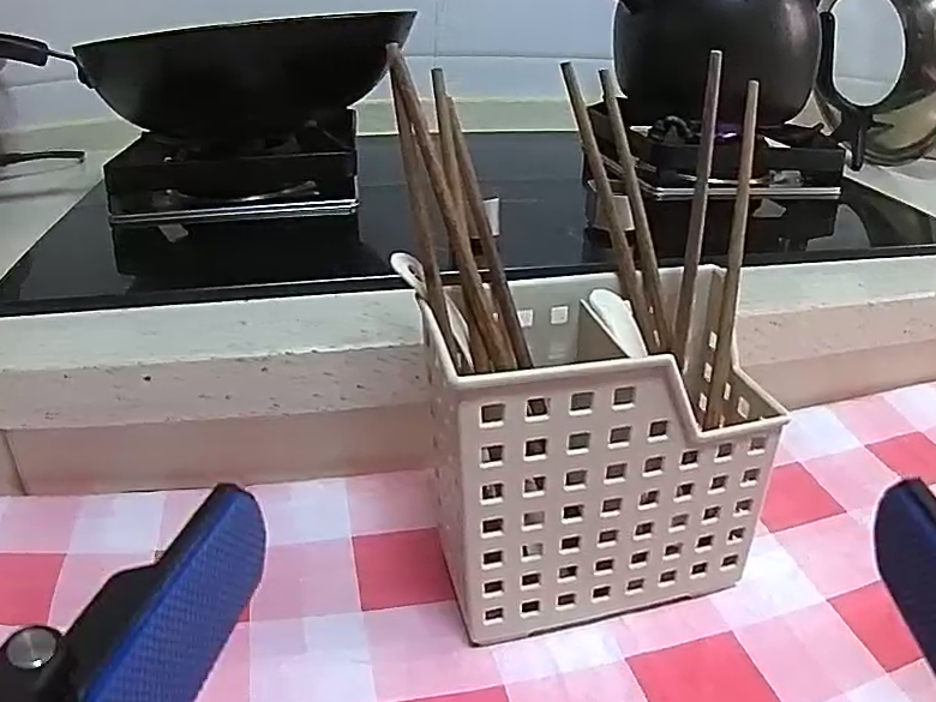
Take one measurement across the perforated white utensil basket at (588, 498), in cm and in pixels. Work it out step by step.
Physical size ≈ 16.2 cm
Edge pixels: (566, 278), (644, 607)
Size in the image = √((644 − 566)² + (607 − 278)²) = 338 px
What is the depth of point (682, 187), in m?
0.662
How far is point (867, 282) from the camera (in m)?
0.510
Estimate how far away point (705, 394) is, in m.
0.371
